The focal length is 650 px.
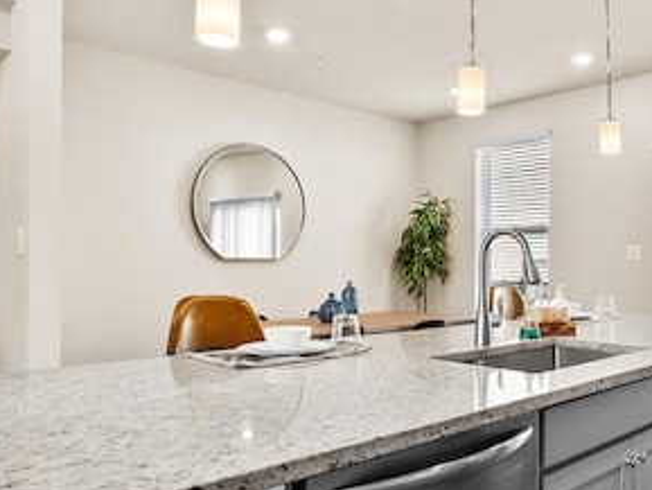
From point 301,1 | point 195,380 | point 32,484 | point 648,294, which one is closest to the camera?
point 32,484

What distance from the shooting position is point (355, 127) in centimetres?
621

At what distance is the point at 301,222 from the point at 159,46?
1.69 meters

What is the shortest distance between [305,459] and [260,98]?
497cm

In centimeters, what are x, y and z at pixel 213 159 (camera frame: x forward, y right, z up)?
(522, -80, 62)

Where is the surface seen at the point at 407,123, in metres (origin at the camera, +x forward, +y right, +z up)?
(6.67, 0.86, 1.21)

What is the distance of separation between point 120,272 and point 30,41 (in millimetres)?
2009

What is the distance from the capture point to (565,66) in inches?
188

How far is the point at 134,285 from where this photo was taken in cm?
481

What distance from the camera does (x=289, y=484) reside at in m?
0.90

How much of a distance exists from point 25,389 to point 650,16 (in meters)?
3.85

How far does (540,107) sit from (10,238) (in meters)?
4.23

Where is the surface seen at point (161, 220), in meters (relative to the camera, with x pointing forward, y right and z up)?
(4.98, -1.12, 0.15)

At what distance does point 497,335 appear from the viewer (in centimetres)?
237

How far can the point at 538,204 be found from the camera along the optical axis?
563 centimetres

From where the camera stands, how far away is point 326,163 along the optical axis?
235 inches

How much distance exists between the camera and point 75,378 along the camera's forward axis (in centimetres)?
159

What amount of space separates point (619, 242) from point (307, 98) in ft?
9.52

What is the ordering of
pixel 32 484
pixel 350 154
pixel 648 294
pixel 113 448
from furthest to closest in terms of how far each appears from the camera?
pixel 350 154
pixel 648 294
pixel 113 448
pixel 32 484

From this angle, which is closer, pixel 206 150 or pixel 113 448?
pixel 113 448

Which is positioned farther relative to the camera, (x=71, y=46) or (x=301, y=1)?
(x=71, y=46)

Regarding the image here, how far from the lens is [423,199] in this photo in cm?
655

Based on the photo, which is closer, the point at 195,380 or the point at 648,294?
the point at 195,380
